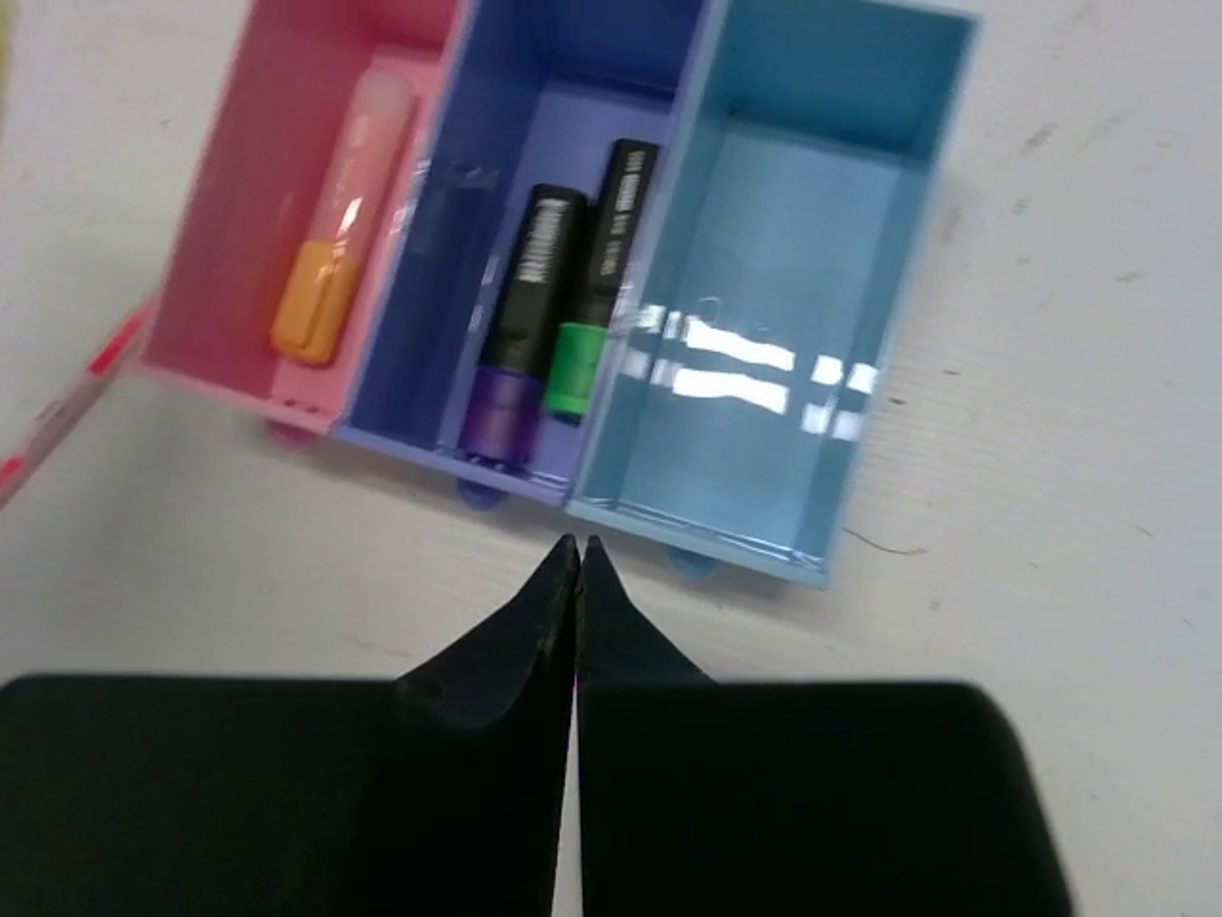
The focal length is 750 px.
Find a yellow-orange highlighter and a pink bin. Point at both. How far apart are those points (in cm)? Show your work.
Yellow-orange highlighter: pixel (329, 266), depth ≈ 28.6 cm
Pink bin: pixel (308, 48), depth ≈ 26.8 cm
Difference across the image ≈ 7.4 cm
Depth difference = 28.6 − 26.8 = 1.8 cm
Straight-line distance = √(difference across the image² + depth difference²) = √(7.4² + 1.8²) = 7.6 cm
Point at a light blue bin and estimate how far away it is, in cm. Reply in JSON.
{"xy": [778, 237], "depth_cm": 27.7}
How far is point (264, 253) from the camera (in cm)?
27.6
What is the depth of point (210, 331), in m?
0.26
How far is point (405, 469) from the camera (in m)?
0.29
